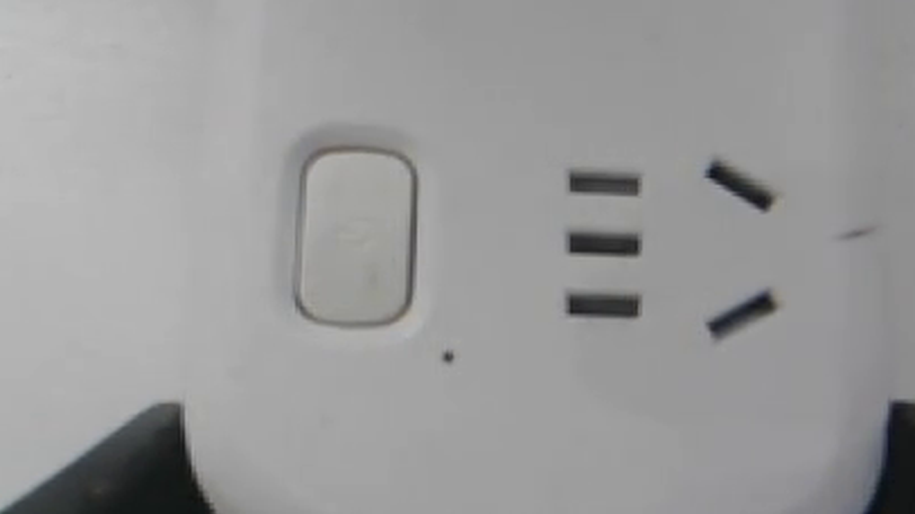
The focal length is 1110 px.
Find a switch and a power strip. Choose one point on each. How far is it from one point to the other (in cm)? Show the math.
Switch: pixel (357, 217), depth ~ 11.0 cm
Power strip: pixel (537, 276), depth ~ 10.8 cm
Difference across the image ~ 1.9 cm
Depth difference = 11.0 - 10.8 = 0.2 cm
Straight-line distance = sqrt(difference across the image**2 + depth difference**2) = sqrt(1.9**2 + 0.2**2) = 1.9 cm
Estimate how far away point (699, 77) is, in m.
0.12
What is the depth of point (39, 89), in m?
0.14
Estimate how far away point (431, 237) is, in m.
0.11
